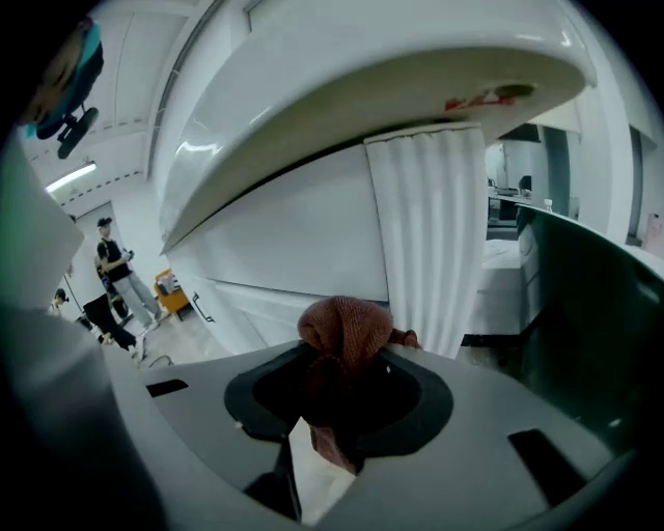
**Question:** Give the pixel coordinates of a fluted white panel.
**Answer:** [430, 240]

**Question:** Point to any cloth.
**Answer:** [348, 330]

